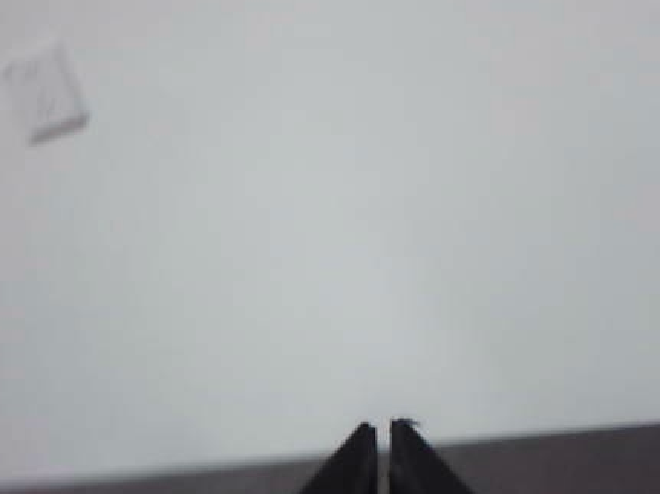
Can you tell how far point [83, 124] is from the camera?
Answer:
~82.3 centimetres
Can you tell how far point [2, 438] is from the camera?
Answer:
~98.2 centimetres
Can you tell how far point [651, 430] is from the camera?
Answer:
~68.0 centimetres
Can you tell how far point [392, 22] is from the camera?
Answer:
~68.5 centimetres
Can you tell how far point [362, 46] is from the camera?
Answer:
~70.1 centimetres
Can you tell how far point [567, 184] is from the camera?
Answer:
~66.3 centimetres
